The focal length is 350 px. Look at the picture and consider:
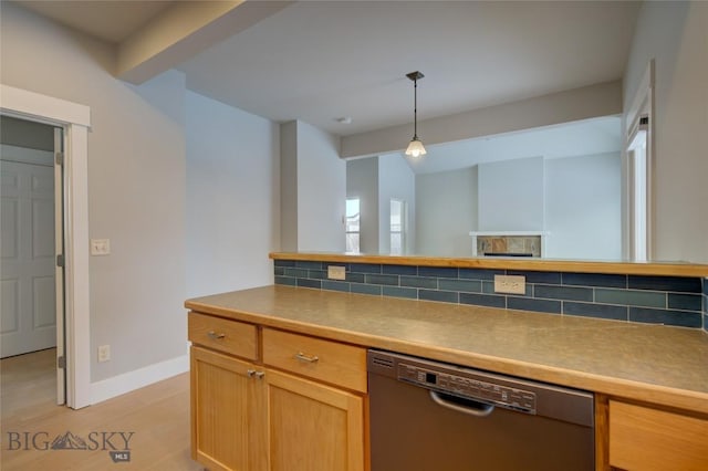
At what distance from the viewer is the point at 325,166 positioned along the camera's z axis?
4773 millimetres

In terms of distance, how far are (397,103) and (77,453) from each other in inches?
150

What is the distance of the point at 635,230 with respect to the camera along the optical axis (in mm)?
2703

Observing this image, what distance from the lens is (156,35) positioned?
7.31 ft

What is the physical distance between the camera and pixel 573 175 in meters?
6.21

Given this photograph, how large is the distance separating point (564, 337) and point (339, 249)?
4119 millimetres

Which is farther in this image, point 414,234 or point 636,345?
point 414,234

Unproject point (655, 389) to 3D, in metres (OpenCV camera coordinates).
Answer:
(0.61, 0.31, 0.70)

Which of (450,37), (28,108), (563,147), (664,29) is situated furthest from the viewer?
(563,147)

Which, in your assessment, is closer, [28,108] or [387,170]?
[28,108]

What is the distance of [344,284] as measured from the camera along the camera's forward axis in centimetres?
186

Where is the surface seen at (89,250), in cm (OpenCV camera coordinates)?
(-186, 10, 242)

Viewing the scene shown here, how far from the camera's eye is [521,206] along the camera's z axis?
6500 mm

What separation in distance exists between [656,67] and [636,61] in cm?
75

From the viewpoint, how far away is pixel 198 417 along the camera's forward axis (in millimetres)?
1625

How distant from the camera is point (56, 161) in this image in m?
2.40

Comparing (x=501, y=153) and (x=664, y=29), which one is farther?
(x=501, y=153)

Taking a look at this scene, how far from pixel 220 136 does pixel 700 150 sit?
3.70 metres

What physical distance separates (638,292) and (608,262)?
128mm

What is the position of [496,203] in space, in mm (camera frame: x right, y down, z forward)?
(2777, -616, 6746)

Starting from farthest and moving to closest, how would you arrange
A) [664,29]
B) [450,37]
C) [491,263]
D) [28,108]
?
[450,37] > [28,108] > [664,29] > [491,263]

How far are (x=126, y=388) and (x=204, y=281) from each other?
1141mm

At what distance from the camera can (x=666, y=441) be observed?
71 centimetres
